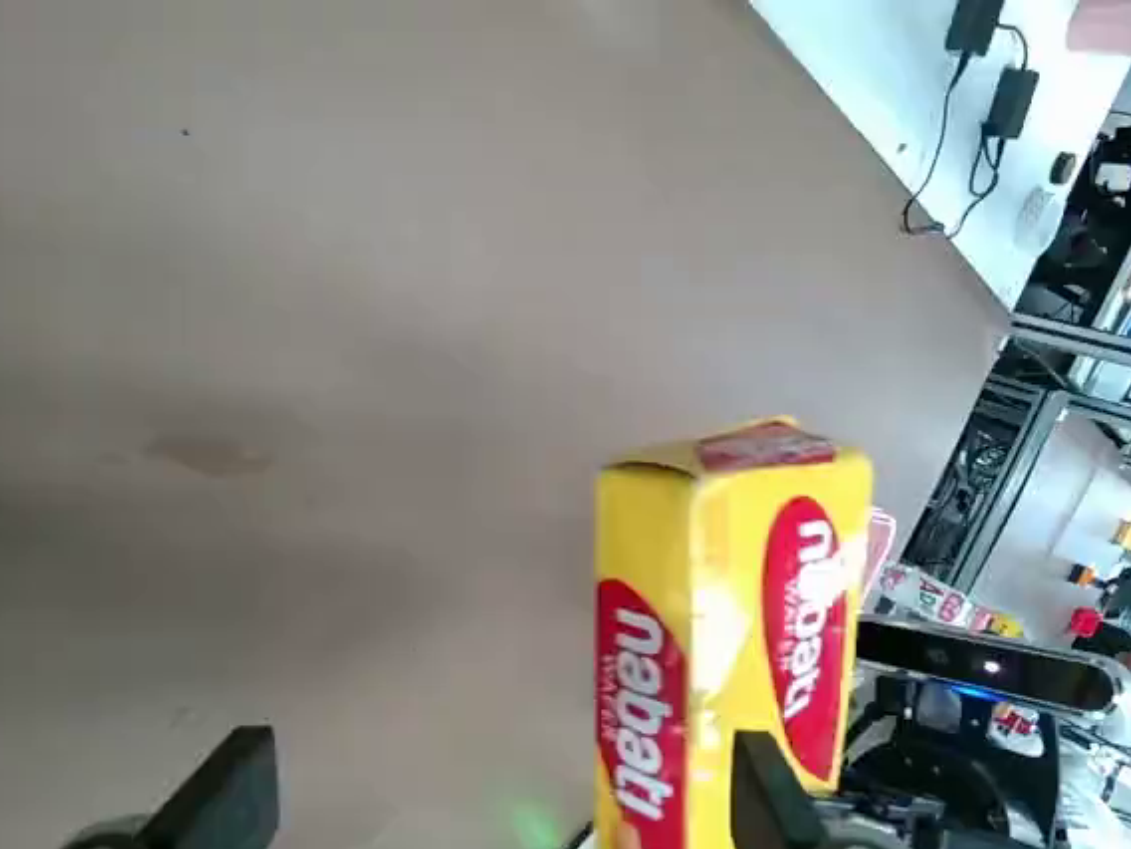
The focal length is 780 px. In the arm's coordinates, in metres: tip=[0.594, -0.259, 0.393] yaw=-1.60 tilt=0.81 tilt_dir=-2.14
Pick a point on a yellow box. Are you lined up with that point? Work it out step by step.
Yellow box: at (729, 547)
Spot straight below the gripper: (52, 319)
Offset right in the picture ≈ 0.071 m
Offset up in the picture ≈ 0.014 m, after correcting for the viewing angle (in raw pixels, the point is below the landing spot)
Picture right, in the arm's axes = (cos(yaw), sin(yaw)) = (cos(-1.60), sin(-1.60)) = (-0.029, -1.000)
Picture up, in the arm's axes = (-sin(yaw), cos(yaw)) = (1.000, -0.029)
Move = offset right × picture right + offset up × picture up = 0.071 × (-0.029, -1.000) + 0.014 × (1.000, -0.029) = (0.012, -0.071) m
Target = tip + move = (0.594, -0.259) + (0.012, -0.071) = (0.606, -0.330) m
Length of the move = √(0.012² + (-0.071)²) = 0.072 m
Lined up (within 0.02 m)? 0.072 ≥ 0.02, so no
